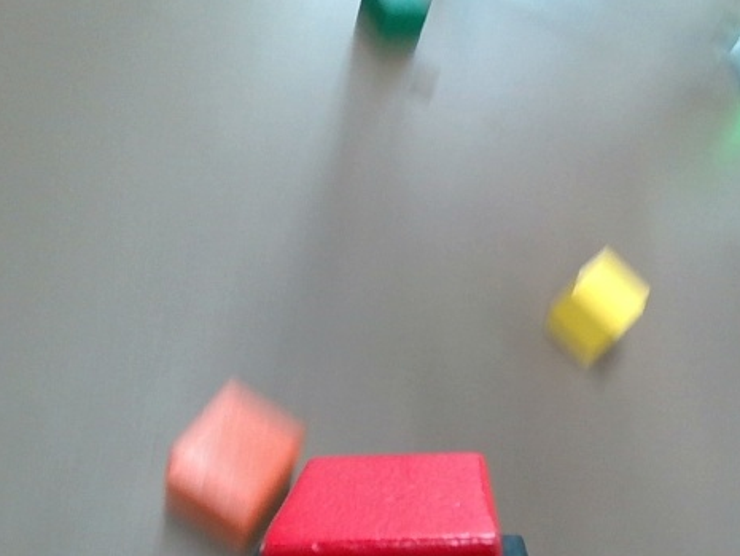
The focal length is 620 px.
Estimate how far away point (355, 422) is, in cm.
39.0
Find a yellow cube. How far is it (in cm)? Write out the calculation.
Position in the image: (591, 316)
Edges: (573, 284), (623, 334)
Apparent span = sqrt((623 - 573)^2 + (334 - 284)^2) = 71 px
Actual span ≈ 5.2 cm
Depth = focal length * actual span / apparent span = 620 * 5.2 / 71 = 45.4 cm
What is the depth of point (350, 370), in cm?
40.9
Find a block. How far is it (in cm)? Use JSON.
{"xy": [382, 544], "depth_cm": 12.0}
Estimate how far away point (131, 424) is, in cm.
34.1
